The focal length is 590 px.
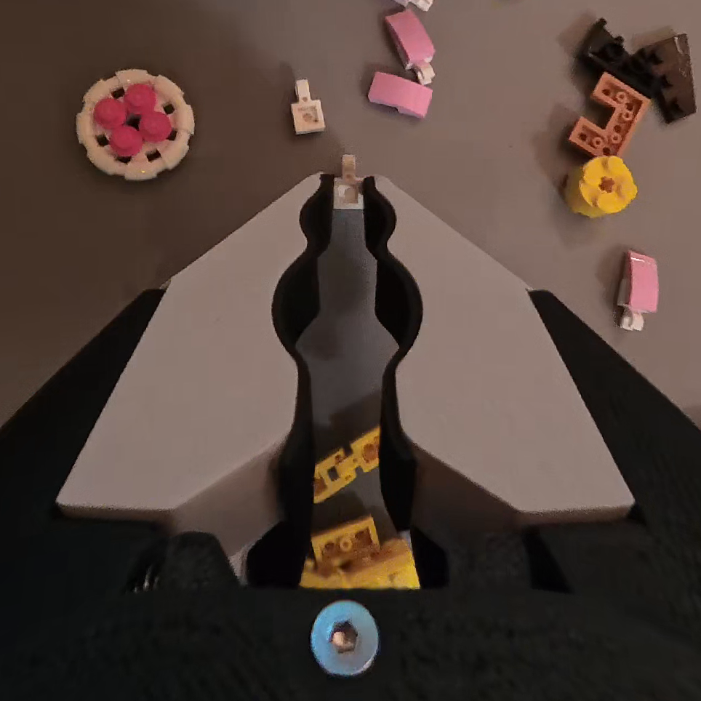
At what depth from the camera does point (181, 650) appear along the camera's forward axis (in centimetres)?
5.6

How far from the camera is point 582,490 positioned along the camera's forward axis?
0.232ft

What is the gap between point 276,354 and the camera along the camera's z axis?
8.6 centimetres

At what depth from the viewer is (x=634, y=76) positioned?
16.0cm

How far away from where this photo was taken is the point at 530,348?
0.284 feet

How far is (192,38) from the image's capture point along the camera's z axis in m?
0.15

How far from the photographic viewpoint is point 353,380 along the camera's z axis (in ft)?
0.52

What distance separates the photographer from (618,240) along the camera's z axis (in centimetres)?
16.7

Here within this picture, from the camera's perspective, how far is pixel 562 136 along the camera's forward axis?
16.2cm
